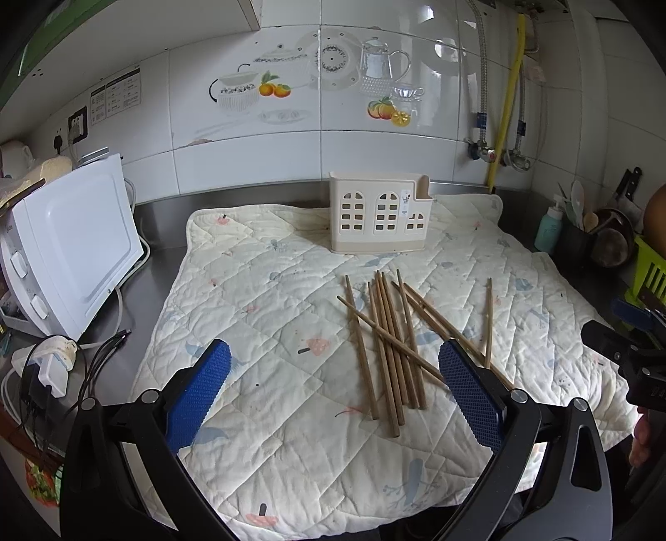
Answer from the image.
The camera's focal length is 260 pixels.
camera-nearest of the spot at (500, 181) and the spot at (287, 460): The spot at (287, 460).
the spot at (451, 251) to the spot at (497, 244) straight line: 6.1in.
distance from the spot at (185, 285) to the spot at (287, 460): 13.1in.
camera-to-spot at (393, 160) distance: 21.0in.
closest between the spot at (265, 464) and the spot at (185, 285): The spot at (265, 464).
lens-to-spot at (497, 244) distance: 20.7in.
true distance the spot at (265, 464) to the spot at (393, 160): 23.0in.
